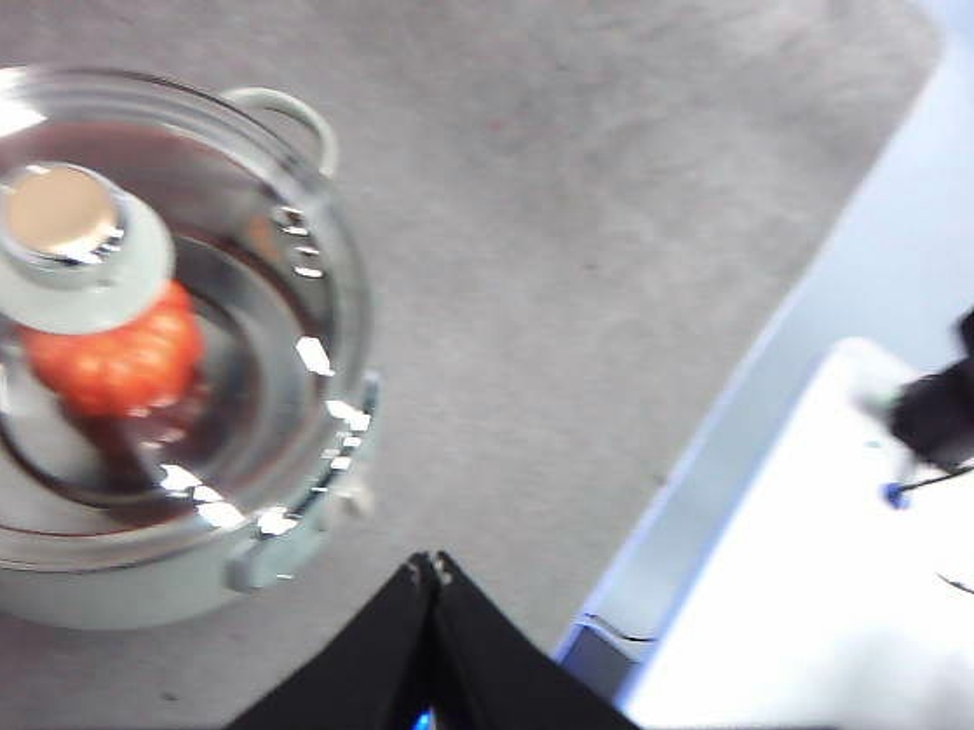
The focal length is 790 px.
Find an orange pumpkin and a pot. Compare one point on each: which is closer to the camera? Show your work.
Orange pumpkin: pixel (122, 361), depth ≈ 37.5 cm
Pot: pixel (140, 577), depth ≈ 31.6 cm
Comparison: 31.6 < 37.5
Answer: pot
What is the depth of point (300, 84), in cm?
58.8
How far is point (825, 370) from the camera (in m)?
0.57
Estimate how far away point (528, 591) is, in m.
0.47
